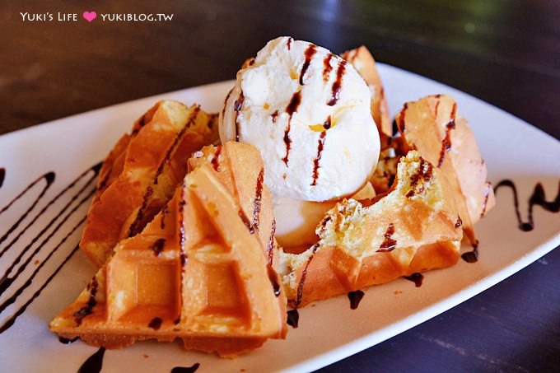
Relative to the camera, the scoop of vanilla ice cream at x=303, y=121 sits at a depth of 12 inches.
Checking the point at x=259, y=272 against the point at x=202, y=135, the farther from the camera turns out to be the point at x=202, y=135.
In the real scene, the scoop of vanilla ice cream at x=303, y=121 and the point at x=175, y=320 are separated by 3 inches, point to point.
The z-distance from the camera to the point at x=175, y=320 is 11 inches.
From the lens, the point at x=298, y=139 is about 12 inches away.
